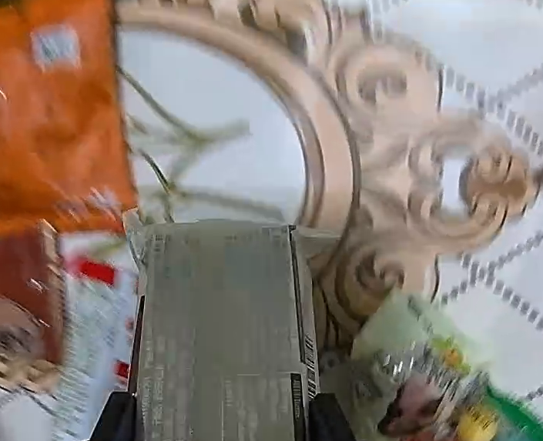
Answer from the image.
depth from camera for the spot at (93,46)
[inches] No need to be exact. Maybe 7 inches.
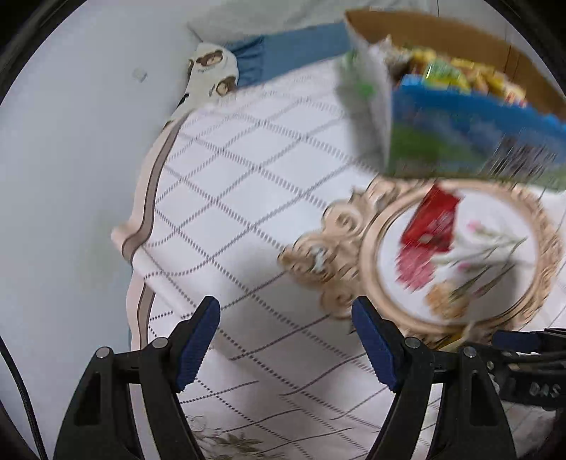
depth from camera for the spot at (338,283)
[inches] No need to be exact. Maybe 7 inches.
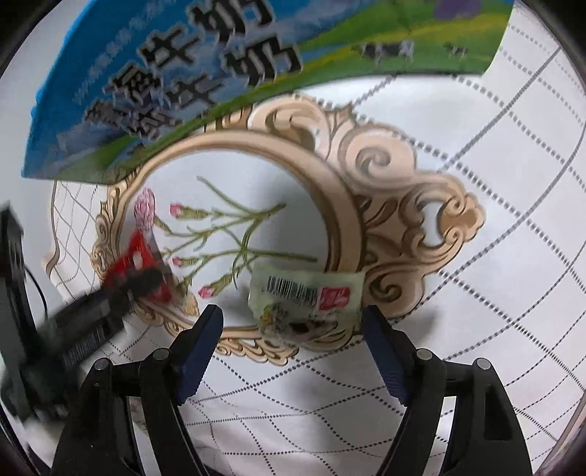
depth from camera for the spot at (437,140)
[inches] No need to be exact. Maybe 3 inches.
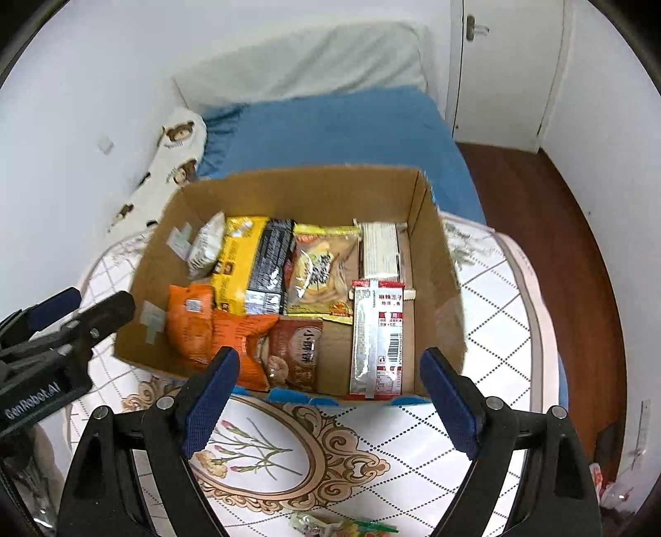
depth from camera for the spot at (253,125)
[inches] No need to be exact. Maybe 39 inches.
